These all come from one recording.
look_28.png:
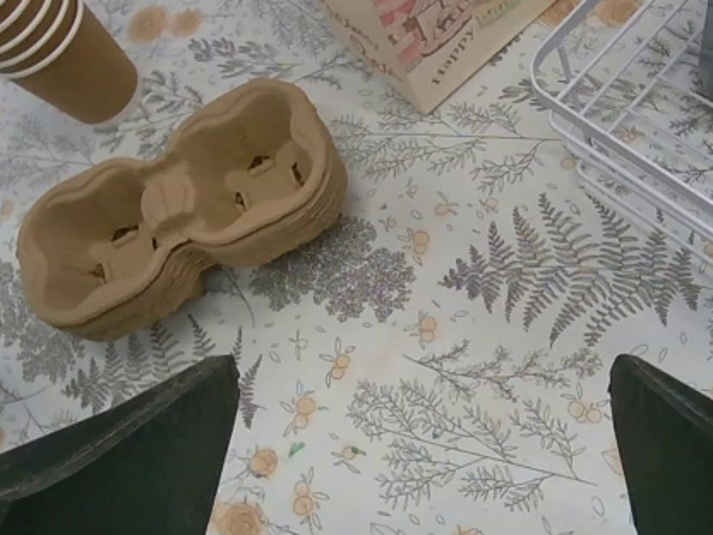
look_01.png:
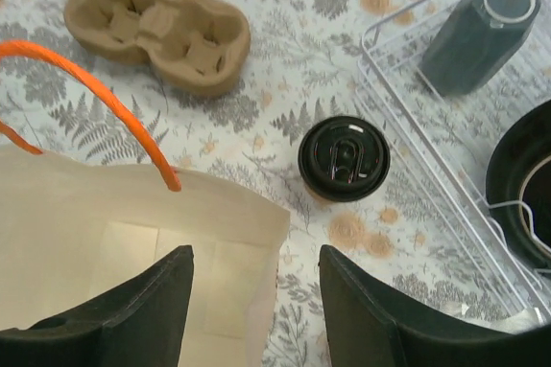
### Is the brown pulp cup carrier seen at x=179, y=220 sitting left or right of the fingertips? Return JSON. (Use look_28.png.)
{"answer": "left"}

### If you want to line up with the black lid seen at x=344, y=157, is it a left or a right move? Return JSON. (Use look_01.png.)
{"answer": "right"}

